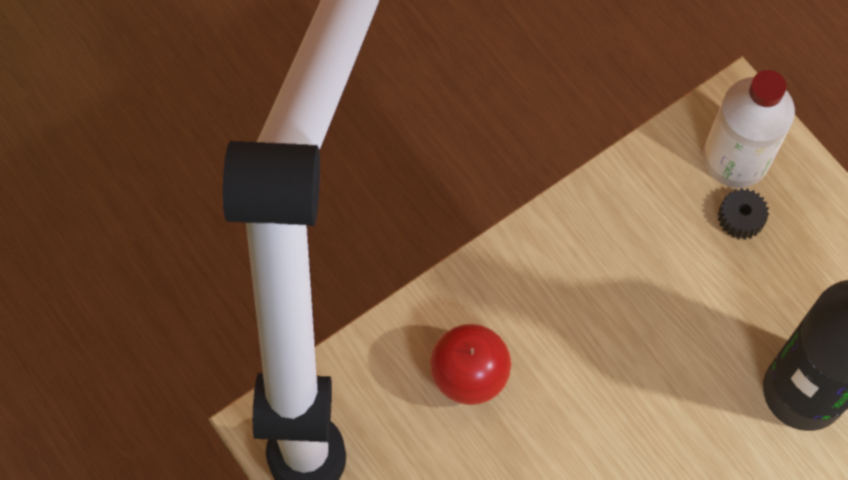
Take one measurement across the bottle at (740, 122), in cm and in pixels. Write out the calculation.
Physical span ~ 6.2 cm
Edges: (718, 112), (781, 143)
Span in pixels = sqrt((781 - 718)**2 + (143 - 112)**2) = 70 px
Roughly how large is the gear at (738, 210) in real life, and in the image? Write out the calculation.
Physical span ~ 4.4 cm
Edges: (722, 201), (763, 226)
Span in pixels = sqrt((763 - 722)**2 + (226 - 201)**2) = 48 px
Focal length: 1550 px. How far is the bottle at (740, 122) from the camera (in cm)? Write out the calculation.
Distance from the camera = focal length * physical span / span in pixels = 1550 * 6.2 / 70 = 137.3 cm
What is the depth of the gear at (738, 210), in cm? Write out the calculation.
Distance from the camera = focal length * physical span / span in pixels = 1550 * 4.4 / 48 = 142.1 cm
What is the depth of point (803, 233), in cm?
144.1
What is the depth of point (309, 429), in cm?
118.1
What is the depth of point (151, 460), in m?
2.212
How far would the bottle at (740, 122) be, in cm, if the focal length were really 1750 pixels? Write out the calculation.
Distance from the camera = focal length * physical span / span in pixels = 1750 * 6.2 / 70 = 155.0 cm
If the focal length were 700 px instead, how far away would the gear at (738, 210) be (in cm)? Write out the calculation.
Distance from the camera = focal length * physical span / span in pixels = 700 * 4.4 / 48 = 64.2 cm
